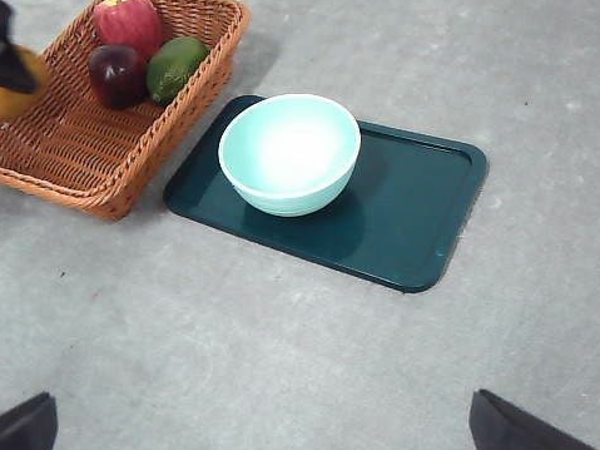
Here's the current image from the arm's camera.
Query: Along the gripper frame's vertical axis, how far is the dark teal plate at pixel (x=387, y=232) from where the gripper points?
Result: 68 mm down
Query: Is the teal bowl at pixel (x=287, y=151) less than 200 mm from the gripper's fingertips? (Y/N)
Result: N
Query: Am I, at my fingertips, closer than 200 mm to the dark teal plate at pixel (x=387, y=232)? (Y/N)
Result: N
